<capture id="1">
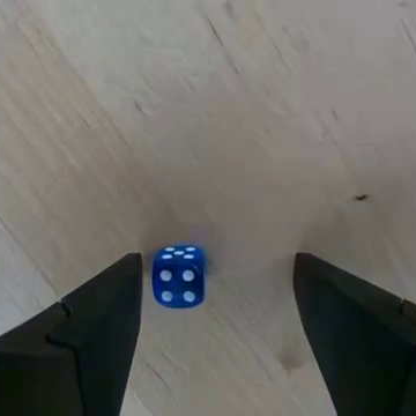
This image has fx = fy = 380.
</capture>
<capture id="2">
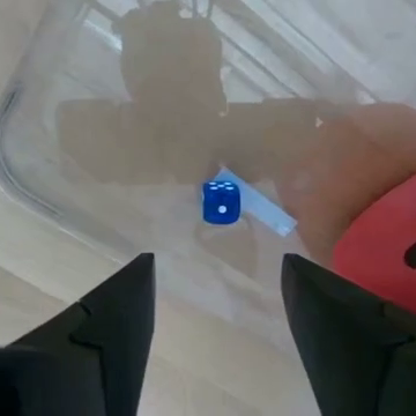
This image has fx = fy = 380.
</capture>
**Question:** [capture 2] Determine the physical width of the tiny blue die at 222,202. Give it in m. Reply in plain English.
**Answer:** I'd say 0.015 m.

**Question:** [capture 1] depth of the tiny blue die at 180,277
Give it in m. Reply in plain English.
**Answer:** The depth is 0.100 m.

